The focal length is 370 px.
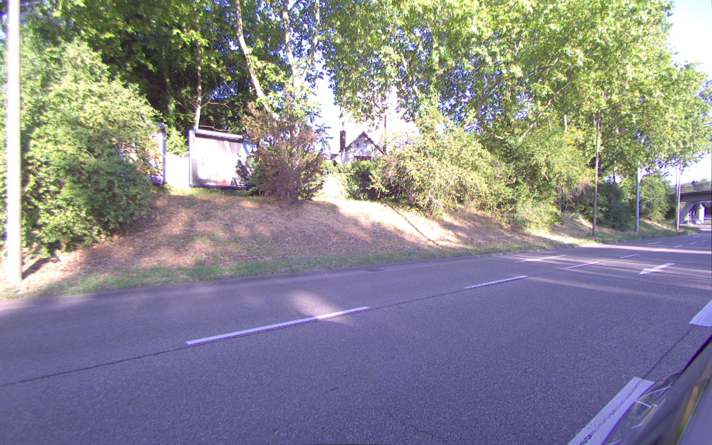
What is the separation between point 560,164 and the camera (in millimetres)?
24560

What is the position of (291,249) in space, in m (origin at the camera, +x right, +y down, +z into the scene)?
(-2.06, 1.04, 12.65)

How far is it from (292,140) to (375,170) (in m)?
7.66

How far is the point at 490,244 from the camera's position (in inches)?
734

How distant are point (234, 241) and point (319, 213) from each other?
5095mm

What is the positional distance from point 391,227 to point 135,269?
38.6ft

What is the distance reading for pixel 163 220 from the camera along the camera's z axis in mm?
12397

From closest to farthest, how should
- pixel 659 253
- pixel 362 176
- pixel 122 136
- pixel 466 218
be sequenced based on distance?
pixel 122 136
pixel 659 253
pixel 466 218
pixel 362 176

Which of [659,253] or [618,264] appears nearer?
[618,264]

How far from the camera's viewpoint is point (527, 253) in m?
16.9

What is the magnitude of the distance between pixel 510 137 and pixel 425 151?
37.5ft

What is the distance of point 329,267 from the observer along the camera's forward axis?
1057 centimetres

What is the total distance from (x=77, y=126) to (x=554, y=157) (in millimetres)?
26070

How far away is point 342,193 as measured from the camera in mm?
25351

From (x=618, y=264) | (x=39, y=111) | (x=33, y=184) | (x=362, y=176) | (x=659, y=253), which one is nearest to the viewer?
(x=33, y=184)

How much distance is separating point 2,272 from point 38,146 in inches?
105

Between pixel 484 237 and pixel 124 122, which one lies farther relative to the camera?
pixel 484 237

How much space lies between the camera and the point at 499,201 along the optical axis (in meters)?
27.0

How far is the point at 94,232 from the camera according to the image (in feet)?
32.6

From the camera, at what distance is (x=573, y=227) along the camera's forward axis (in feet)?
103

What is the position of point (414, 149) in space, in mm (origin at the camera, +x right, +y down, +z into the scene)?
(3786, -3963, 22065)

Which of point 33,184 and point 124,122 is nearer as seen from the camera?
point 33,184

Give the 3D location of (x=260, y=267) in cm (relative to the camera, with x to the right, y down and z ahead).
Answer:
(-240, 126, 979)
